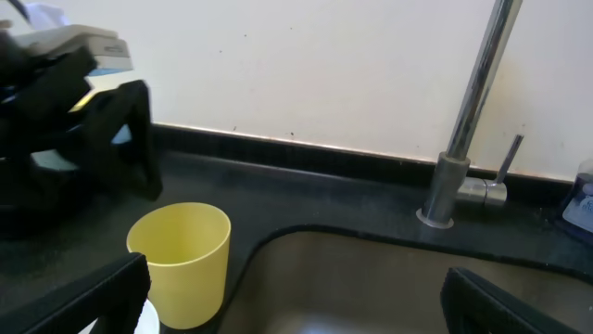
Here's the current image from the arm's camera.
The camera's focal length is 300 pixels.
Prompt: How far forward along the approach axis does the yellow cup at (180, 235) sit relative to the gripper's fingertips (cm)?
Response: Around 14.3 centimetres forward.

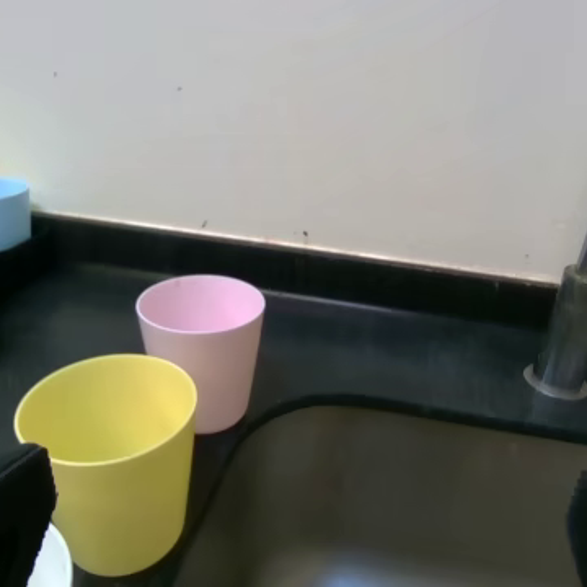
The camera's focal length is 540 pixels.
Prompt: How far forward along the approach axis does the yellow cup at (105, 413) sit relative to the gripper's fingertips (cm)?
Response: Around 14.3 centimetres forward.

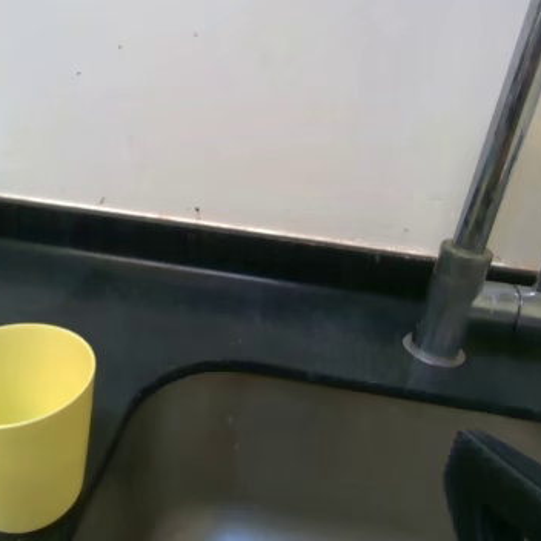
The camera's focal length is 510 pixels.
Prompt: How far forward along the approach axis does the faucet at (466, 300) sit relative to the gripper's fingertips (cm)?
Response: Around 26.4 centimetres forward.

